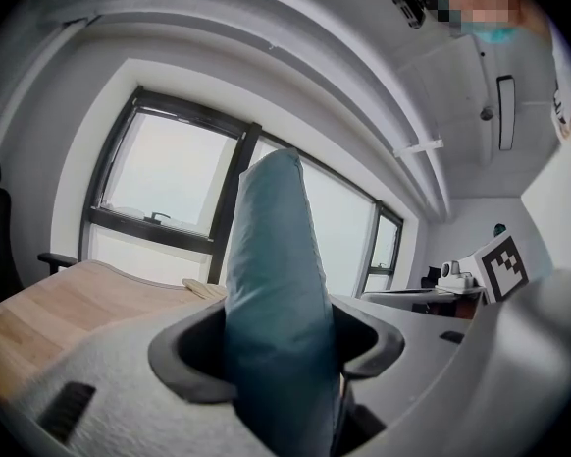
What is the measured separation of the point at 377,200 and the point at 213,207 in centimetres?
188.9

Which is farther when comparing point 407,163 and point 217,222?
point 407,163

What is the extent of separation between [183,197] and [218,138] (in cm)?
47.9

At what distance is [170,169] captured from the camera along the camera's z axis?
0.76 metres

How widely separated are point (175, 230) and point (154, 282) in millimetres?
389

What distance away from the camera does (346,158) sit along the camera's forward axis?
3.573 ft

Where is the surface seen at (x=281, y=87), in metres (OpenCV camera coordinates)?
(-0.017, -0.875, 0.707)

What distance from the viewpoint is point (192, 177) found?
0.84 meters

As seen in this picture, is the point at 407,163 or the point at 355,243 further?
the point at 355,243

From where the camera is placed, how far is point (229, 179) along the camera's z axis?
34.67 inches

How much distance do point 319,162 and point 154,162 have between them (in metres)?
1.28

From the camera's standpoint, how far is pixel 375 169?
1.20m

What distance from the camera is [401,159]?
1146 millimetres

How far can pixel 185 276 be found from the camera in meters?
0.85

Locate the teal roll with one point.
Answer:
(278, 308)

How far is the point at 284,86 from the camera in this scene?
0.71m

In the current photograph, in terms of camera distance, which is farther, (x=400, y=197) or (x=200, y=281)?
(x=400, y=197)

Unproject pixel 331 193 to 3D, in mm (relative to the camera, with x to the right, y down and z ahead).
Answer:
(458, -352, 1426)
